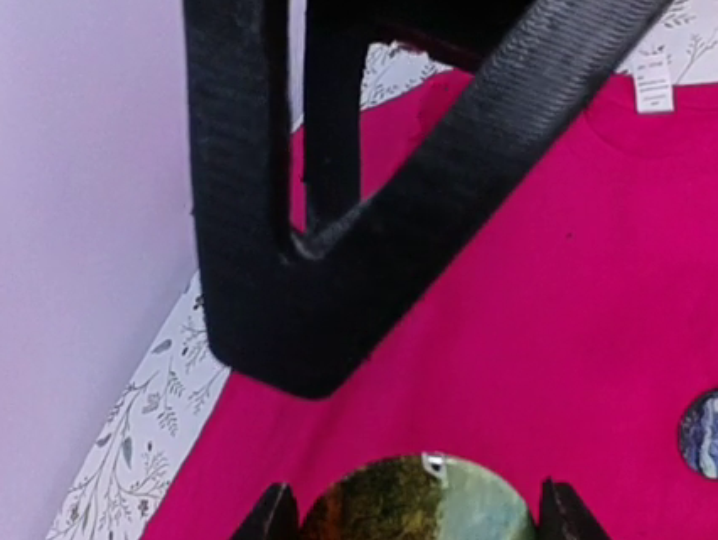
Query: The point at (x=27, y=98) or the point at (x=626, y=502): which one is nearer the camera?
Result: point at (x=626, y=502)
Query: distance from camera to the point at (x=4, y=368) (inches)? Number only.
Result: 17
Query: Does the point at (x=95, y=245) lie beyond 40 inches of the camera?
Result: No.
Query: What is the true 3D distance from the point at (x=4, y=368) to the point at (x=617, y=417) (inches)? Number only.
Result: 19
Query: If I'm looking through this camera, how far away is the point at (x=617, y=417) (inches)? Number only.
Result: 10
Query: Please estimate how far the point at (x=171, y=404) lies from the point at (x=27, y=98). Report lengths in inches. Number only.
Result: 11
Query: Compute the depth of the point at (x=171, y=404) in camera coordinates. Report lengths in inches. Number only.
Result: 18
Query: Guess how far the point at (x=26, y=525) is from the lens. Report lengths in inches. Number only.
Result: 19
